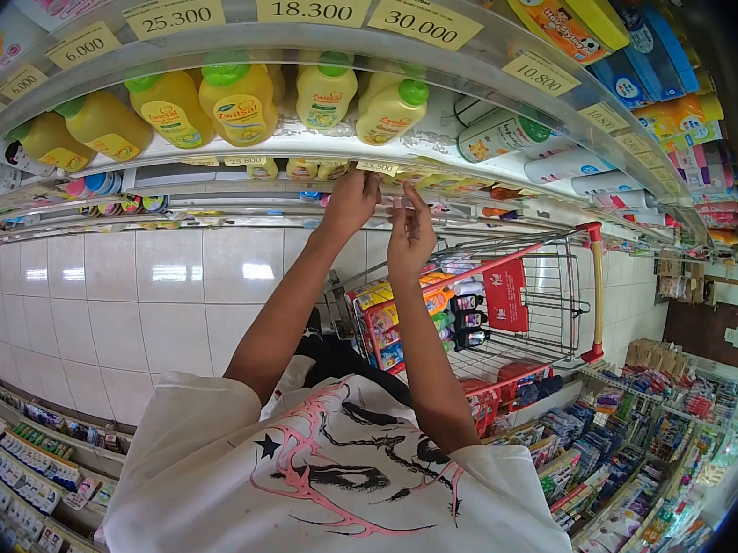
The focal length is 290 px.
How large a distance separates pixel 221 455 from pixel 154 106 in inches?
11.50

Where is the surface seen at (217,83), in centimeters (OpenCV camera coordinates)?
(-9.9, -12.8, 13.8)

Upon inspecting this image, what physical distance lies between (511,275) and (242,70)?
2.990 ft

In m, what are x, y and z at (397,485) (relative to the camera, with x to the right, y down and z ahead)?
(0.032, 0.217, 0.240)

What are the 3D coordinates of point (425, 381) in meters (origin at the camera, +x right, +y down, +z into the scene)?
(0.079, 0.147, 0.379)

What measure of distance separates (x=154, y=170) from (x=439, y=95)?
533mm

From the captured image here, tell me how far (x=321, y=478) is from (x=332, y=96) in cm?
34.3

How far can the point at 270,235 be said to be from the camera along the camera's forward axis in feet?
4.557

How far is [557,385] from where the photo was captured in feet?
5.720

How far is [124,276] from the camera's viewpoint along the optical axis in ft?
3.893

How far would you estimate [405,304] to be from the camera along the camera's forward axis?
41.6 centimetres

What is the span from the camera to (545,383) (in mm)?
1709

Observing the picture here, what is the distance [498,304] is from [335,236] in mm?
759

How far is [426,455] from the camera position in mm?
283

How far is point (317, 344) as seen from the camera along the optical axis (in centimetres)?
134.2

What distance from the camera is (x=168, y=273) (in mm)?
1226

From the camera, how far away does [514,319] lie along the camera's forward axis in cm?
89.1
